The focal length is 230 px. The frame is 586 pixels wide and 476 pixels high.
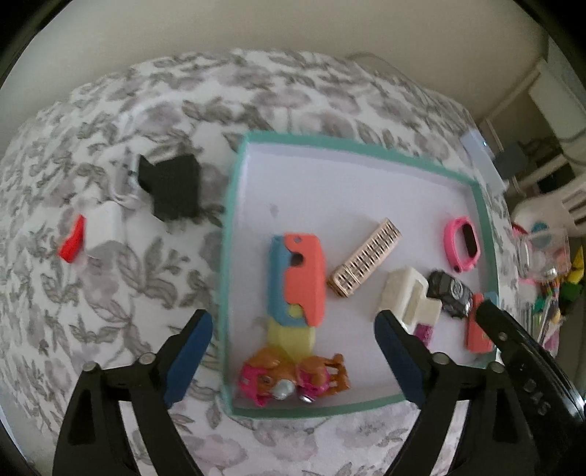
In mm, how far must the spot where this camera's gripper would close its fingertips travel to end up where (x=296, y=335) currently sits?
40

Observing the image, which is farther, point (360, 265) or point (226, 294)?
point (360, 265)

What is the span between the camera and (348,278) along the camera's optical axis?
0.570 feet

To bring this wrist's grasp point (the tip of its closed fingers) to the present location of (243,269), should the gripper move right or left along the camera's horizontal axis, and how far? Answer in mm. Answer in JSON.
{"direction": "left", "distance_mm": 40}

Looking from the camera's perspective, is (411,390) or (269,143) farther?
(269,143)

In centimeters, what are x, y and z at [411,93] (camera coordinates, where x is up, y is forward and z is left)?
(27.6, 28.2, -21.0)

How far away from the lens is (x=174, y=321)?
16.8 centimetres

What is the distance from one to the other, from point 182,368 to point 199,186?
0.168 metres

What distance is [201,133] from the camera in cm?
21.0

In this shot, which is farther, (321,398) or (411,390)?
(321,398)

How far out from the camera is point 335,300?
0.605 feet

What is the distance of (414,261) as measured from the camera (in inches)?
8.00

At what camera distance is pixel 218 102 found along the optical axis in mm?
222

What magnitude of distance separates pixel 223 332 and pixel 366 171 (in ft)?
0.665

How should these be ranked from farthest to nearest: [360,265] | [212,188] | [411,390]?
[212,188] → [360,265] → [411,390]

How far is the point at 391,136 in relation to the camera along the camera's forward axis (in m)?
0.241

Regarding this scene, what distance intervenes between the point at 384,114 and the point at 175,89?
0.295 metres

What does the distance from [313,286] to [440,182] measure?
0.708 feet

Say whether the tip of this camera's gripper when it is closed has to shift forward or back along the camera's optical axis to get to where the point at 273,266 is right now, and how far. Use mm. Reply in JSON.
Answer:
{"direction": "forward", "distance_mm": 39}

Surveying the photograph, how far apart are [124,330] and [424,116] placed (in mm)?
482

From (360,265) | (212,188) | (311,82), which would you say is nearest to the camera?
(360,265)

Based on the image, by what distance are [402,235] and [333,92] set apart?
0.692 ft

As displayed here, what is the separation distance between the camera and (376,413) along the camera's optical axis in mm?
167

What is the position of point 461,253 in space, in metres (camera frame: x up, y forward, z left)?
(-0.003, 0.214, -0.203)

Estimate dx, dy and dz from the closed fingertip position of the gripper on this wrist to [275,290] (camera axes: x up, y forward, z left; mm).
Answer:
(6, 34, 12)

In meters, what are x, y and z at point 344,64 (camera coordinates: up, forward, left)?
(0.313, 0.273, -0.089)

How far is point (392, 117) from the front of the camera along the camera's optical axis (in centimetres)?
25.2
